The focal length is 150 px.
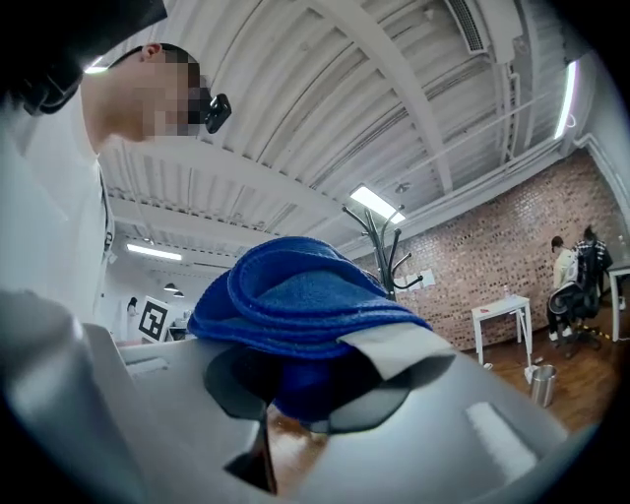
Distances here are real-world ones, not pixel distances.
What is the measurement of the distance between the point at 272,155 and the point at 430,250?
286.6 centimetres

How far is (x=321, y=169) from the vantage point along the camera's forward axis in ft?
5.81

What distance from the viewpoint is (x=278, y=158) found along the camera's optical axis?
1547 mm

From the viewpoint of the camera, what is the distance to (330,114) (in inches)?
44.55

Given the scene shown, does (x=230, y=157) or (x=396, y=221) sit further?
(x=396, y=221)

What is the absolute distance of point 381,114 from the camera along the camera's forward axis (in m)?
1.12

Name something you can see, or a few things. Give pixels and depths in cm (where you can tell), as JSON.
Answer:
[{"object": "cloth", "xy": [295, 296]}, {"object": "coat rack", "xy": [381, 251], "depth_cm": 57.6}]

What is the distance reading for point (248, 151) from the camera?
1.38m

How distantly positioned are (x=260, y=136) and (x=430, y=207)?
2562 mm

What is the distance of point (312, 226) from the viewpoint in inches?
121.59

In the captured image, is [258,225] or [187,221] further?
[258,225]

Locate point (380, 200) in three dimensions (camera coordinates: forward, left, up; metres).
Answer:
(1.547, -0.740, 0.531)

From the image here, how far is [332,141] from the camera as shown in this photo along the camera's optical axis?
1.41 meters

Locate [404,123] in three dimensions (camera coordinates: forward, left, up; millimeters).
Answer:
(1180, -967, 1339)

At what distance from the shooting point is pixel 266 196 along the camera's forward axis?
6.901 ft

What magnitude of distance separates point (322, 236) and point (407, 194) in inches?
80.12

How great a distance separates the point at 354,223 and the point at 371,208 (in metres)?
0.94

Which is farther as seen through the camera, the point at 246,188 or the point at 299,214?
the point at 299,214
